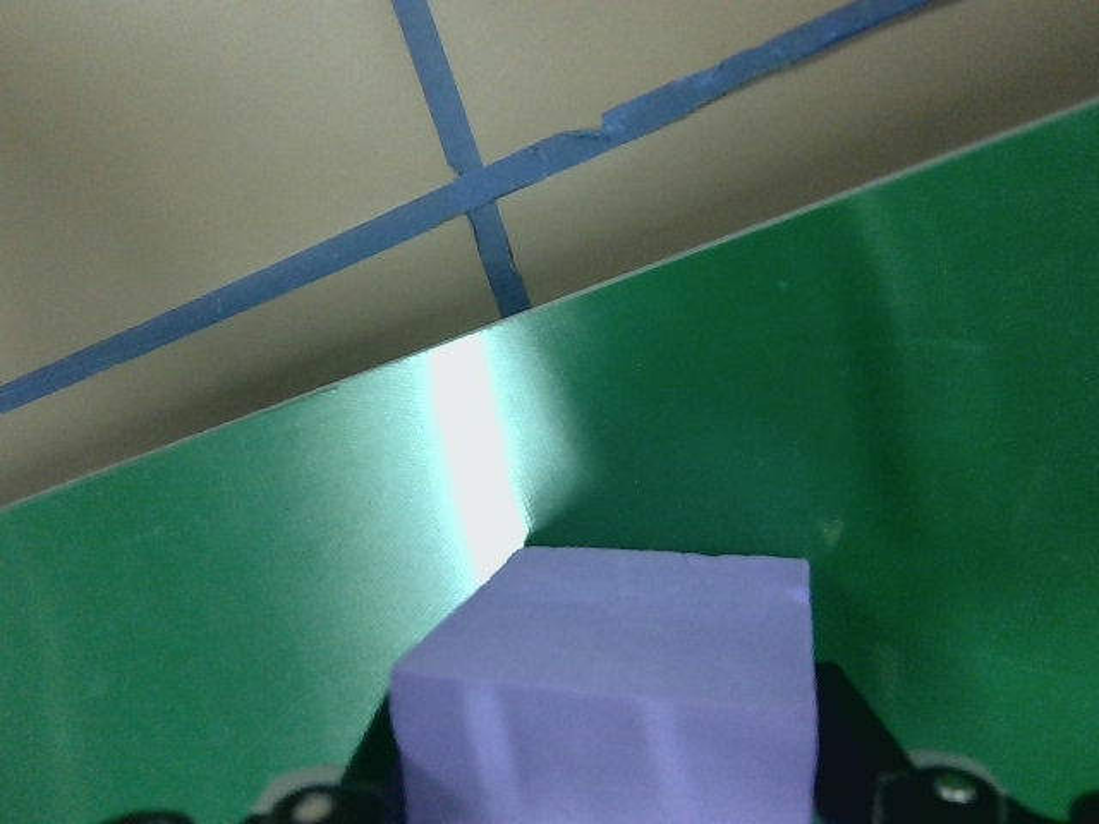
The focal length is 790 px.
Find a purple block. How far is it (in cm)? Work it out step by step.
Pixel: (605, 685)
Edges: (392, 685), (813, 685)
Apparent size = 813 - 392 = 421 px
Real size ≈ 6.4 cm
Depth = focal length · real size / apparent size = 790 · 6.4 / 421 = 12.0 cm
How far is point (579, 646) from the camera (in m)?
0.13
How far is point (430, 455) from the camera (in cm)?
18.6
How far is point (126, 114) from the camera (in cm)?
26.6
